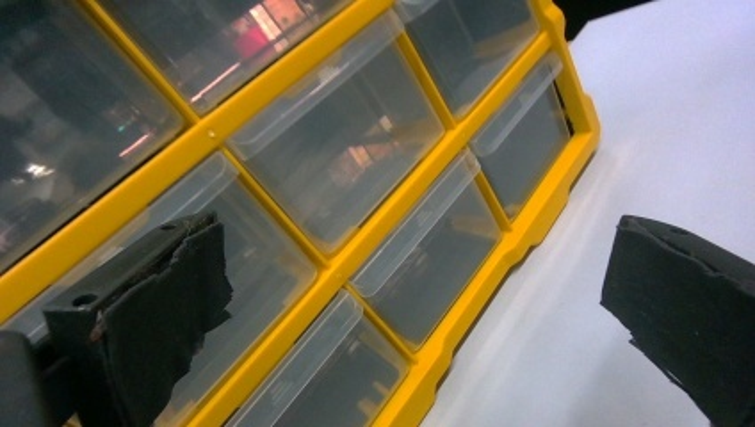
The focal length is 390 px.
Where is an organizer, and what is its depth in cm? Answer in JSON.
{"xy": [381, 132], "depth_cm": 22.3}
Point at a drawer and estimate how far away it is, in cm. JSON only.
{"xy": [410, 280], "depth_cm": 24.4}
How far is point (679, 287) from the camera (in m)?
0.073
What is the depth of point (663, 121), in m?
0.322
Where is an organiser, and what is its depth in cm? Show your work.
Pixel: (332, 146)
Opposite edges: (306, 76), (397, 181)
Size in the image = √((397 − 306)² + (181 − 76)²) = 139 px
True size ≈ 7.9 cm
Distance from the camera = focal length × true size ÷ size in the image = 390 × 7.9 ÷ 139 = 22.2 cm
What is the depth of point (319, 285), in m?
0.203
